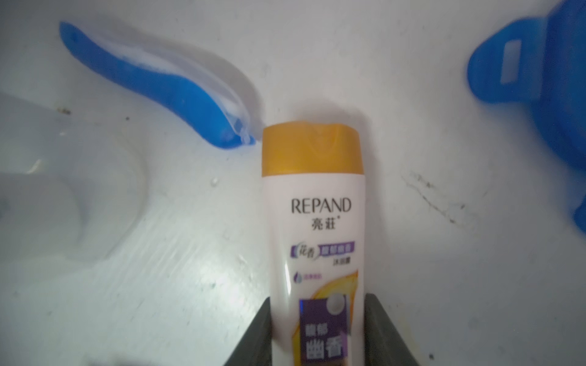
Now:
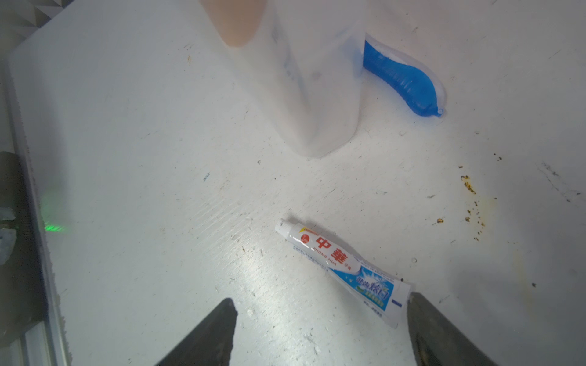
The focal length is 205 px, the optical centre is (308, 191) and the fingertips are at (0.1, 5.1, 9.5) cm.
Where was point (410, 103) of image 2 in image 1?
[203, 133]
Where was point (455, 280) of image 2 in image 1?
out of view
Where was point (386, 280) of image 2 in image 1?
out of view
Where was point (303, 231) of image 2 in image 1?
out of view
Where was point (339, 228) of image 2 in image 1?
[164, 359]
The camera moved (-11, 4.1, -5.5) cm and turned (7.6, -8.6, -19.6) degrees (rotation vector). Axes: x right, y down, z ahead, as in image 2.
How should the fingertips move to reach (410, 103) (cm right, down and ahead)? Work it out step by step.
Same point in image 1: (203, 133)
Lens distortion: small
With the camera's turn undone = (203, 133) rotated by (-7.6, 8.6, 19.6) degrees = (260, 140)
Shift in x = 260 - 410 = -150 px
Pixels from centre = 260 - 308 = -48 px
Depth = (focal length * move right - pixels from centre * move ahead) / shift = (205 * (-11) - (-48) * (-5.5)) / (-150) = (-2255 - 264) / (-150) = -2519 / (-150) = 16.8 cm
Right of the camera ~ 8.3 cm
Down from the camera ~ -6.8 cm
Offset = (right, down, depth) - fingertips = (8.3, -6.8, 16.8) - (0.1, 5.1, 9.5) = (8.2, -11.9, 7.3) cm
Would the fingertips close on that exact spot? no
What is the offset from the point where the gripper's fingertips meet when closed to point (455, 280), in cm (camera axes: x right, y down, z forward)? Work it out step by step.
Same point in image 1: out of view, so can't triangulate
Depth by eye ~ 14.2 cm
Right of the camera ~ 10.1 cm
Down from the camera ~ 5.8 cm
Offset = (right, down, depth) - fingertips = (10.1, 5.8, 14.2) - (0.1, 5.1, 9.5) = (10.0, 0.7, 4.7) cm
Would the fingertips close on that exact spot? no
